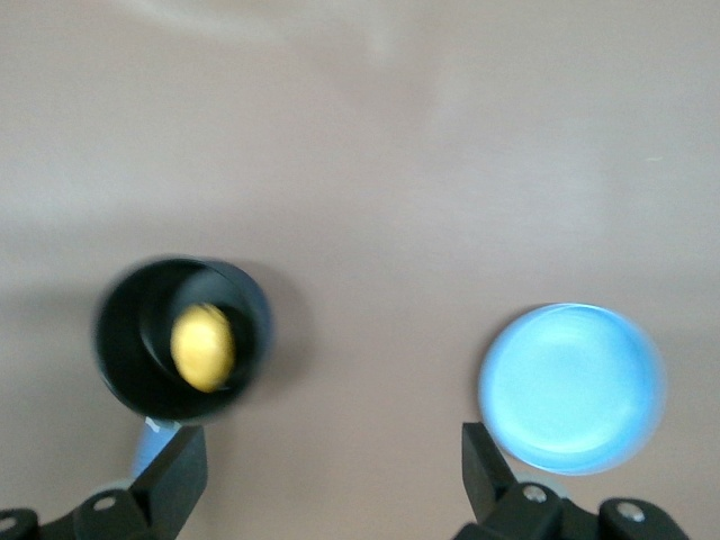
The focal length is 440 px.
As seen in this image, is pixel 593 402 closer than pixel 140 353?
No

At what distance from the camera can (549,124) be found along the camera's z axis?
1.628 ft

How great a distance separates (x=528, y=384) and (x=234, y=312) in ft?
1.164

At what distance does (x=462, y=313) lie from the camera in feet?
1.683

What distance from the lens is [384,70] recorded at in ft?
1.613

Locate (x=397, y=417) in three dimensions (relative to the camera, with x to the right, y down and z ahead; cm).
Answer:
(4.2, 17.6, 52.3)

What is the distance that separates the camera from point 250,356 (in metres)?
0.496

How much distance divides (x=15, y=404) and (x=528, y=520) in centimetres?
63.8

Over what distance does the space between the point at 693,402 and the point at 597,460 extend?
0.143 metres

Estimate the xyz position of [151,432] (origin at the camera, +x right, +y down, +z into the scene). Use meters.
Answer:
(-0.249, 0.189, 0.509)

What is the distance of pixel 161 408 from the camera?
1.462ft

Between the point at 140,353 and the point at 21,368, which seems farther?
the point at 21,368

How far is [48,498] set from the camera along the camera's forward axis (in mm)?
532

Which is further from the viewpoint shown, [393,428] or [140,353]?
[393,428]

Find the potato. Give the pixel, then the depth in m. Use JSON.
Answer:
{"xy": [201, 345], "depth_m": 0.462}

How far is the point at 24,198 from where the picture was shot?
505mm

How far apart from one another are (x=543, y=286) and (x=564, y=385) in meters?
0.120

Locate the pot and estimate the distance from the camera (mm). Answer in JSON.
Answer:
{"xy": [123, 339], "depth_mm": 465}

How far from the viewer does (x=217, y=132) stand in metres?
0.498
